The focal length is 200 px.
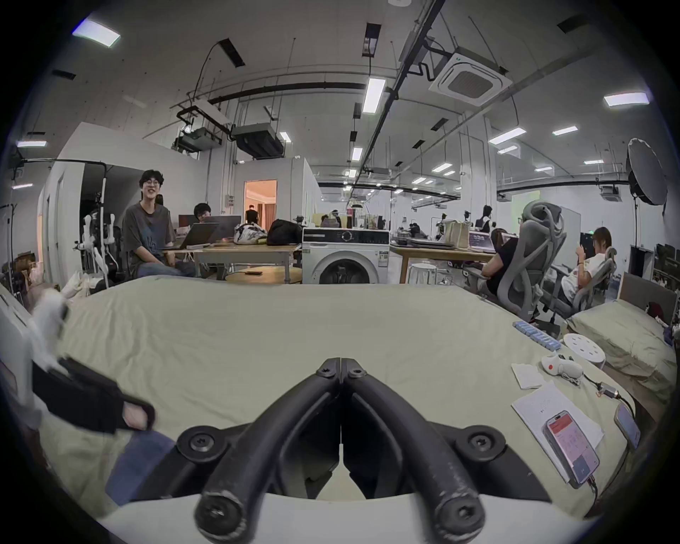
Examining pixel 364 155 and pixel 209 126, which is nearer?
pixel 209 126

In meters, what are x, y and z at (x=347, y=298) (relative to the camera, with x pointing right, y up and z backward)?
(0.033, -0.108, -0.827)

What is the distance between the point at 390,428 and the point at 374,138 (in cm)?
660.3

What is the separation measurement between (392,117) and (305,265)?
289.18 inches

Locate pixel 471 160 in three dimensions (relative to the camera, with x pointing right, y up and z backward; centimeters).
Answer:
(414.1, 352.3, -484.3)

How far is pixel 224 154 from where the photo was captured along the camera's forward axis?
4.746 meters

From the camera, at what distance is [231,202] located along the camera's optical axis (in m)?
5.538

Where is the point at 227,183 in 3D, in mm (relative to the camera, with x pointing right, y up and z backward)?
(-3463, 2737, -5227)

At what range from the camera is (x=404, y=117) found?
219.61 inches

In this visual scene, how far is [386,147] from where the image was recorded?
7.649 m

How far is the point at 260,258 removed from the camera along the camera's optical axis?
124.7 cm

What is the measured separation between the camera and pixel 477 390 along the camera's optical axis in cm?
28.1

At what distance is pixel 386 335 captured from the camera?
20.48 inches

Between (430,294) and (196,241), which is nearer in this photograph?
(430,294)

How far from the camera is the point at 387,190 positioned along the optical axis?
7.814 metres

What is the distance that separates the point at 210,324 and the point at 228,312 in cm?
10.1

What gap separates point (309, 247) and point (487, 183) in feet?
21.676

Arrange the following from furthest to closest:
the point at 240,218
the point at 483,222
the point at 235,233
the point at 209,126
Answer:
the point at 209,126 → the point at 483,222 → the point at 240,218 → the point at 235,233

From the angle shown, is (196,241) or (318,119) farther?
(318,119)

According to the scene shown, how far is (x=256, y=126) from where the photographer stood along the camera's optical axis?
3.950 m

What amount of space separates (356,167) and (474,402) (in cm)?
895.5

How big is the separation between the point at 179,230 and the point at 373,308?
473.0 cm

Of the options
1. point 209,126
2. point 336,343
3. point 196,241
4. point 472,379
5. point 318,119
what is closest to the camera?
point 472,379
